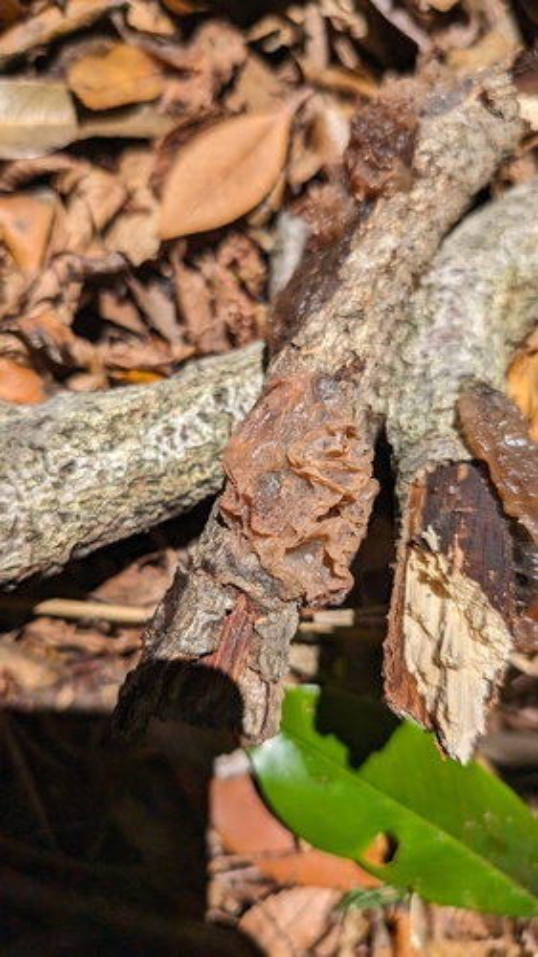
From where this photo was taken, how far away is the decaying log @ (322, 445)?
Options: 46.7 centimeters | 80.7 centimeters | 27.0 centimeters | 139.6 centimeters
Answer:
27.0 centimeters
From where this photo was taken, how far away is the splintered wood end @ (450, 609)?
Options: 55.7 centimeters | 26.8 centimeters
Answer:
26.8 centimeters
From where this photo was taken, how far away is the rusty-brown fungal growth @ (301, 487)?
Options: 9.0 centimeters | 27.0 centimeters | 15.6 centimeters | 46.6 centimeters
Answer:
27.0 centimeters
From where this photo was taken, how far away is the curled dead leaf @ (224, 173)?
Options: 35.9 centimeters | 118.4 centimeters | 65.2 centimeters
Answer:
35.9 centimeters
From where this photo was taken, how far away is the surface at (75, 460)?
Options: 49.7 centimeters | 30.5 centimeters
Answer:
30.5 centimeters
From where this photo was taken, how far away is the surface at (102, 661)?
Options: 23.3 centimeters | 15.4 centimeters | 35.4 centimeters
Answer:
35.4 centimeters
